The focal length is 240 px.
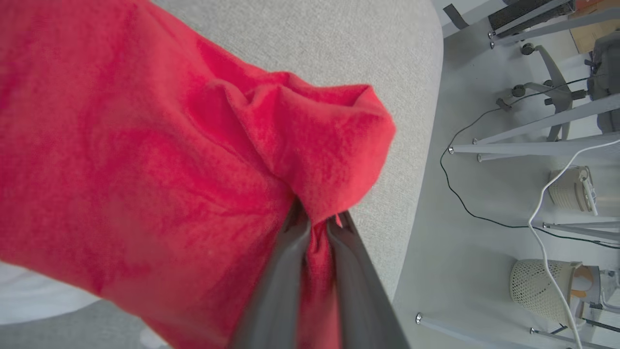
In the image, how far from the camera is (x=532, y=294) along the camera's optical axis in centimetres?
126.1

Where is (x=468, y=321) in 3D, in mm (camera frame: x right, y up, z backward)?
(781, -720, -1127)

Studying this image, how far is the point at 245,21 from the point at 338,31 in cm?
8.8

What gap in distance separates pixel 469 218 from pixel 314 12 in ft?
4.46

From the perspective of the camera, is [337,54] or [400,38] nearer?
[337,54]

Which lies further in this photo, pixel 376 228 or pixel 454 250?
pixel 454 250

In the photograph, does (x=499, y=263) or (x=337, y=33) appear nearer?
(x=337, y=33)

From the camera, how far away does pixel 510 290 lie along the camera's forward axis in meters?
1.33

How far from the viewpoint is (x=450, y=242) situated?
1.13m

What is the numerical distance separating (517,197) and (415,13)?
172.0cm

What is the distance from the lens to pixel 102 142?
0.361 feet

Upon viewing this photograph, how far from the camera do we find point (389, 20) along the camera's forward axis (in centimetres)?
25.7

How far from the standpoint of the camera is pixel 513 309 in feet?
4.30

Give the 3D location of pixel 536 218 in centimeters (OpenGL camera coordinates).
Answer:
(154.3, -30.6, -155.2)

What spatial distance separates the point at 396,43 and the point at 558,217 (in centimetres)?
231.7

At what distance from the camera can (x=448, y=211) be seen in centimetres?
115.0

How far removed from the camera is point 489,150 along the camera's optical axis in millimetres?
1159
